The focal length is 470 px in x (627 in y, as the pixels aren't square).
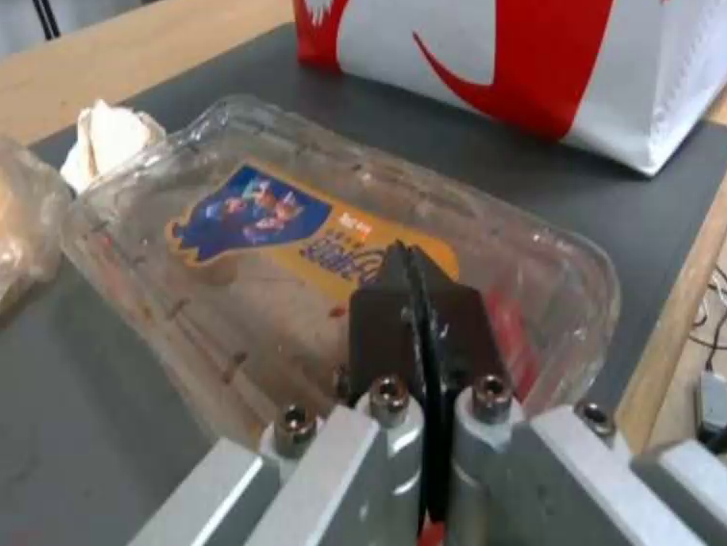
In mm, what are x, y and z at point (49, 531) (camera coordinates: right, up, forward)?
(-98, -60, 145)

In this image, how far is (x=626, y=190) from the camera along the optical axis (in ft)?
0.745

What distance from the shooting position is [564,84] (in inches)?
9.01

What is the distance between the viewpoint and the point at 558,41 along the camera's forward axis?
0.724 feet

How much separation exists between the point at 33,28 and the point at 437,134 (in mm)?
2692

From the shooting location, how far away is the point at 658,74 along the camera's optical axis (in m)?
0.213

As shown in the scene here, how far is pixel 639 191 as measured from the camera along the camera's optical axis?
22.5 centimetres

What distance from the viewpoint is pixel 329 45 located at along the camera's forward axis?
0.348 meters

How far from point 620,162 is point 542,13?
0.071 metres

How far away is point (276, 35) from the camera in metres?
0.461

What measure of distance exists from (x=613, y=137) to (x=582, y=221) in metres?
0.043

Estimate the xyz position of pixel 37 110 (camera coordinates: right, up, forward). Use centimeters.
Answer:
(-28.1, 10.6, 40.5)

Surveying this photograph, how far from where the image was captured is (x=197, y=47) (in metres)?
0.470

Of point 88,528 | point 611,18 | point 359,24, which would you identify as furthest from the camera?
point 359,24

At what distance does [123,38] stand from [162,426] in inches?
18.50

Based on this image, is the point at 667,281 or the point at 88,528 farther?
the point at 667,281

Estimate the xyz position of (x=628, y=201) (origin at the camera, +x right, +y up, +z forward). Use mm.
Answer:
(126, 25, 221)

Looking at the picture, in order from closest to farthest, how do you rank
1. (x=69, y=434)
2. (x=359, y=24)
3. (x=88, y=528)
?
(x=88, y=528) < (x=69, y=434) < (x=359, y=24)

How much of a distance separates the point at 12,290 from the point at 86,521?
0.355 feet

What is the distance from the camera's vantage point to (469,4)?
23.7 cm

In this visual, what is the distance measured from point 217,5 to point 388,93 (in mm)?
349

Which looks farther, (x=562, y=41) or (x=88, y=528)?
(x=562, y=41)

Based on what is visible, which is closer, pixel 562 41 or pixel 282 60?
pixel 562 41
